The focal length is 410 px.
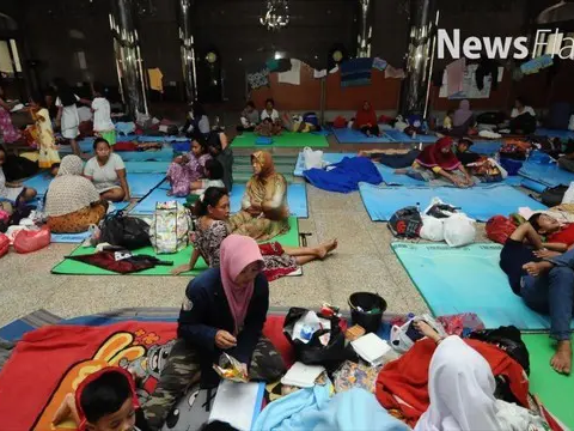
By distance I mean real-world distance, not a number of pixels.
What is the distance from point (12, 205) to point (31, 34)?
1233 centimetres

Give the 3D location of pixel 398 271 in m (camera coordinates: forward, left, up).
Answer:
(4.30, -1.15, -0.57)

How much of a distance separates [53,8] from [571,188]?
16.2 metres

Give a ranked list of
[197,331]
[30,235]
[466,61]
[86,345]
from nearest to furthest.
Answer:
[197,331] < [86,345] < [30,235] < [466,61]

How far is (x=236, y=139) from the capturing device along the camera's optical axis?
34.8 ft

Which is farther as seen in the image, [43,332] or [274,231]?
[274,231]

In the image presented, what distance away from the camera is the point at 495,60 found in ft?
38.9

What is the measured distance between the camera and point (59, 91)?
847 centimetres

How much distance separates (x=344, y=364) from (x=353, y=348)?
0.45 ft

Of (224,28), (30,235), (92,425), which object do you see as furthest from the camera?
(224,28)

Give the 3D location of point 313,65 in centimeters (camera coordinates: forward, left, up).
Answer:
(1531, -99, 556)

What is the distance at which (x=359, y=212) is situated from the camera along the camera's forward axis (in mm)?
5883

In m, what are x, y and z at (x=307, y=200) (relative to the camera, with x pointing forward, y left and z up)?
(6.33, -0.32, 0.23)

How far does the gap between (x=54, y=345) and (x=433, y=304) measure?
3121 mm

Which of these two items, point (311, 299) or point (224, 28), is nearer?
point (311, 299)

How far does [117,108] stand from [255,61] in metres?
5.21

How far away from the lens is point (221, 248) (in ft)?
8.45

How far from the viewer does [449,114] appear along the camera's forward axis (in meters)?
11.8

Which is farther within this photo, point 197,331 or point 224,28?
point 224,28

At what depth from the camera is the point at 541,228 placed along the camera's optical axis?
155 inches

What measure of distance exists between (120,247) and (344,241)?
261 centimetres

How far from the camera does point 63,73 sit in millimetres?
14876

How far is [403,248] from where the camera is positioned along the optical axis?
4726 millimetres
